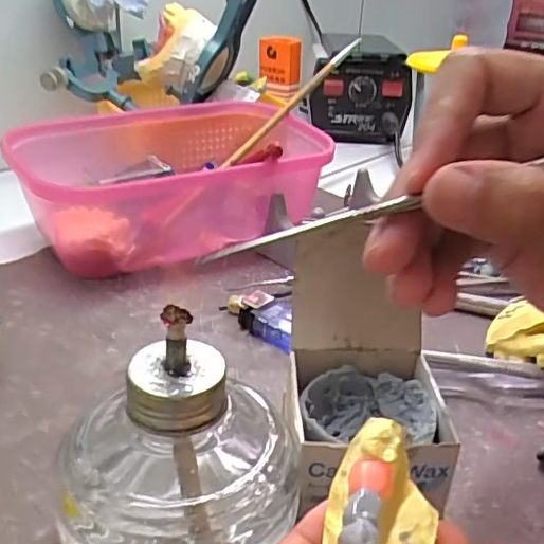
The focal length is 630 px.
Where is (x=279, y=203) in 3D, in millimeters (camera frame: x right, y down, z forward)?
(5, -43, 395)

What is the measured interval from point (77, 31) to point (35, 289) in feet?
0.831

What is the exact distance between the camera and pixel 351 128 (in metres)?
0.650

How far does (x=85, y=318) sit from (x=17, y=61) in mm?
301

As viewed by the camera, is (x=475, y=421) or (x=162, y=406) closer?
(x=162, y=406)

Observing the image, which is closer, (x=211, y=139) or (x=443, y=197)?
(x=443, y=197)

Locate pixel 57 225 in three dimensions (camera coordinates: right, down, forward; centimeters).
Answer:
(-12.4, -2.7, 36.6)

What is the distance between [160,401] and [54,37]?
1.386 feet

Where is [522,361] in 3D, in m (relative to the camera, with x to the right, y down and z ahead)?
(0.117, 0.042, 0.291)

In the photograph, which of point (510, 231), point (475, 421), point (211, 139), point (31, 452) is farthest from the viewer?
point (211, 139)

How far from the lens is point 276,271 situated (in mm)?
386

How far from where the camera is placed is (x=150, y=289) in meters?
0.358

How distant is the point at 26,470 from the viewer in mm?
233

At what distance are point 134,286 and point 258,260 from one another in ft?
0.269

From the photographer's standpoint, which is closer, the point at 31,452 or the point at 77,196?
the point at 31,452

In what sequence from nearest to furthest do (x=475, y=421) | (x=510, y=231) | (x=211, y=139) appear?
(x=510, y=231)
(x=475, y=421)
(x=211, y=139)

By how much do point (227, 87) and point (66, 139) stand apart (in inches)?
6.30

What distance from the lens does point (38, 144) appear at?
388mm

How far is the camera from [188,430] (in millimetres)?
177

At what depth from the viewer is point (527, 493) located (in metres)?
0.235

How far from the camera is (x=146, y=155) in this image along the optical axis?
0.441 metres

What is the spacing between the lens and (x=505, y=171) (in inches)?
6.50

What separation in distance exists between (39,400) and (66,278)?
108 millimetres
